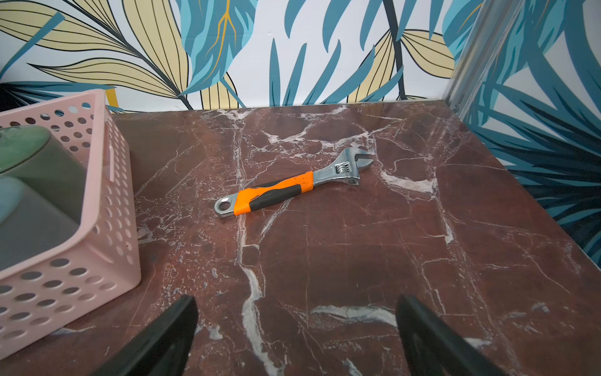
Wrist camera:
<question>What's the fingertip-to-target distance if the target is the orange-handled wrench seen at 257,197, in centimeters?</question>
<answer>Close to 15.3 cm.</answer>
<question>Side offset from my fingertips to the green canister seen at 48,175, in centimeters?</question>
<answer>For the green canister seen at 48,175: 23.8 cm to the left.</answer>
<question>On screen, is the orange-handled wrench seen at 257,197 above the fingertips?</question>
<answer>Yes.</answer>
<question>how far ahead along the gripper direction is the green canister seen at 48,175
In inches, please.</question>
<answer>About 4.7 in.</answer>
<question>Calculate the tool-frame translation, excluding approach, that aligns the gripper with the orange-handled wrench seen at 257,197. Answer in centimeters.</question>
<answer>To line the gripper up with the orange-handled wrench seen at 257,197 in its own frame, it should move 4.4 cm to the left and 3.0 cm down.</answer>
